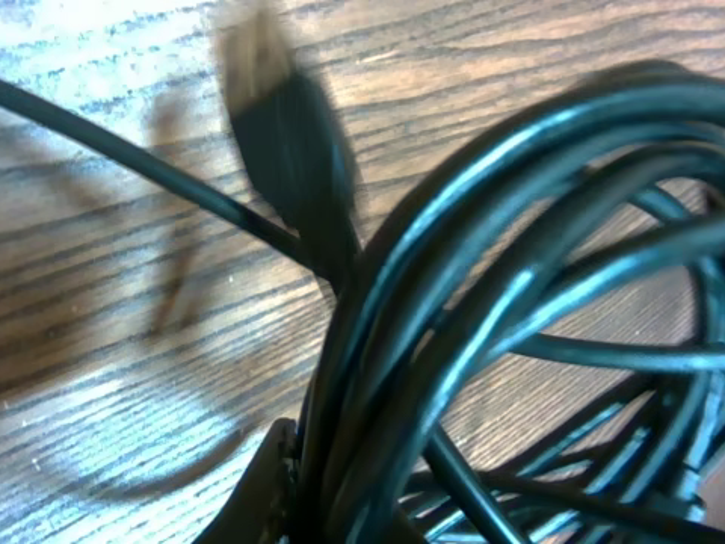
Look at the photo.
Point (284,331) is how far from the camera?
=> roughly 13.3 cm
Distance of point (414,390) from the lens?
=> roughly 6.9 cm
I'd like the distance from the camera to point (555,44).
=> roughly 18.1 cm
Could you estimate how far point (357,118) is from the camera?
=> roughly 13.8 cm
